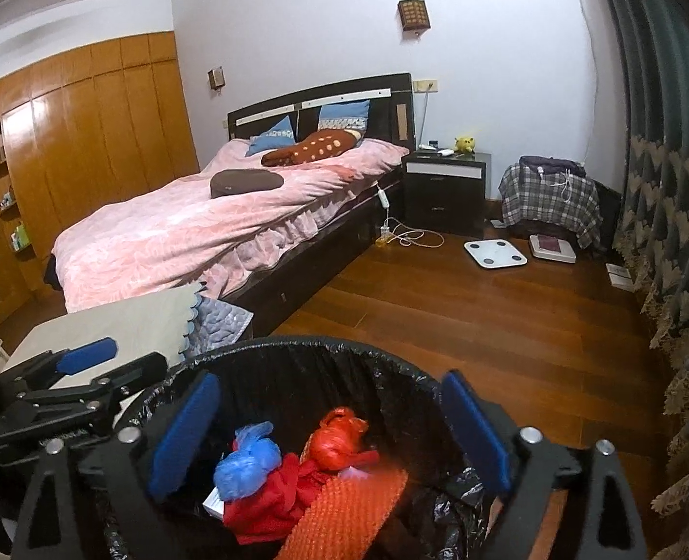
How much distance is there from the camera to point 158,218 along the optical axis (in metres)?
0.98

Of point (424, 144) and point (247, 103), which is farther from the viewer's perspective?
point (247, 103)

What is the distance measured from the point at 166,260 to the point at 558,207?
1878 millimetres

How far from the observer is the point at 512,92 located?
1365mm

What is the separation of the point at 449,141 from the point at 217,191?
1.49 m

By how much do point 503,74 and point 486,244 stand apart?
3.671 feet

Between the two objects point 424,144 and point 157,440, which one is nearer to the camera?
point 157,440

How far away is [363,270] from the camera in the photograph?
58.13 inches

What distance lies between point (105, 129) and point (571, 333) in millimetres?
4051

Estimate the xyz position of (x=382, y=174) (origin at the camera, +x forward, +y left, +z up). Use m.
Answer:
(1.648, -0.224, 0.609)

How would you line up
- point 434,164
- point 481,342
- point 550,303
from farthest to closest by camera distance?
point 434,164
point 550,303
point 481,342

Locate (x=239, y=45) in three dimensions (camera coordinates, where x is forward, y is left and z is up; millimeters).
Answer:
(2112, 985, 2314)

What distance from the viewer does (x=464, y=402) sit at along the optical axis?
0.315ft

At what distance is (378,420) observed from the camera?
30.0 cm

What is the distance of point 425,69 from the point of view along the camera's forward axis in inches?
62.31

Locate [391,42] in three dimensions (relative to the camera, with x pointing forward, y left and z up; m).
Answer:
(1.569, -0.346, 1.655)

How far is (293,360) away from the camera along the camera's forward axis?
336 mm

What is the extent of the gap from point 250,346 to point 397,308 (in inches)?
36.19

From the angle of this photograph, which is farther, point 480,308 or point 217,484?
point 480,308

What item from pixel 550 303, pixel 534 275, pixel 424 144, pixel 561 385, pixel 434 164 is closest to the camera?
pixel 561 385

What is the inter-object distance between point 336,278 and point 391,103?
1.30 metres

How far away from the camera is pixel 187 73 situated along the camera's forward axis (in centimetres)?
259.4

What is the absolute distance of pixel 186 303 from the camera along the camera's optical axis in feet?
1.57
